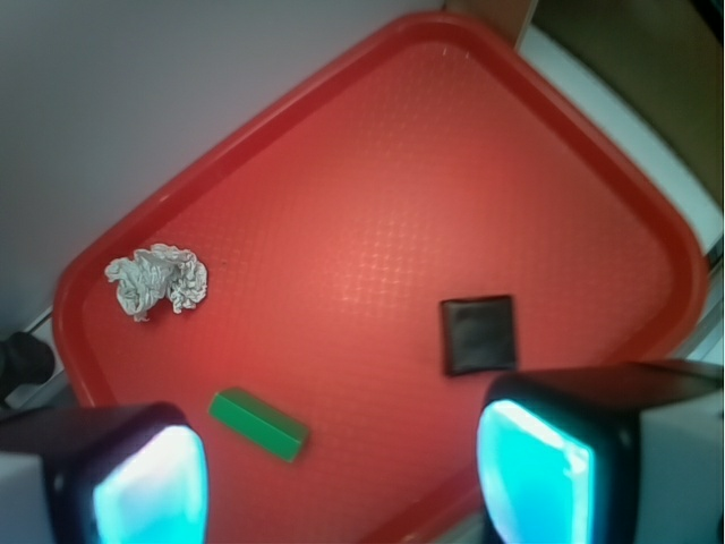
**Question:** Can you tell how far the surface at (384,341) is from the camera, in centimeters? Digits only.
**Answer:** 26.8

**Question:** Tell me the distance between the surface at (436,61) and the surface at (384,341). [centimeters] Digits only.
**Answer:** 22.8

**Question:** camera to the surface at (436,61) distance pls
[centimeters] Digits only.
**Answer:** 29.7

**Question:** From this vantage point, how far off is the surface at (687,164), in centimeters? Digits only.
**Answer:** 26.1

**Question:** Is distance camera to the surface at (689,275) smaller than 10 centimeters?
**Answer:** No

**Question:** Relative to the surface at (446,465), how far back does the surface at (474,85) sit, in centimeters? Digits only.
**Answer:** 3.9

